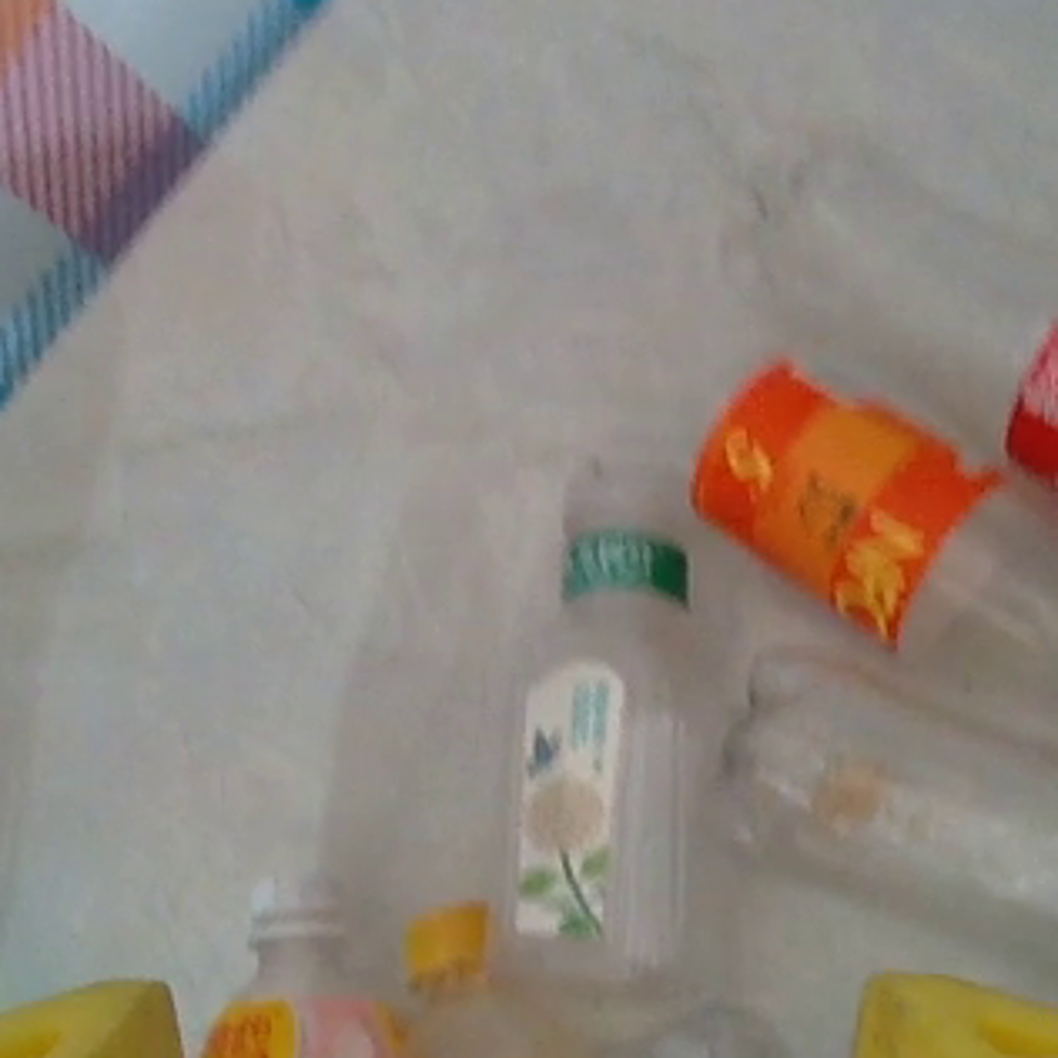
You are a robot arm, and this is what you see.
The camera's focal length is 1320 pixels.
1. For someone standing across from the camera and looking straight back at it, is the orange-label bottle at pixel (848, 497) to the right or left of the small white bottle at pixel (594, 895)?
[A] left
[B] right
[A] left
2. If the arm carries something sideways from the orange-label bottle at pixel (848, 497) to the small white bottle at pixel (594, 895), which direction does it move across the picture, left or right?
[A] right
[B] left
[B] left
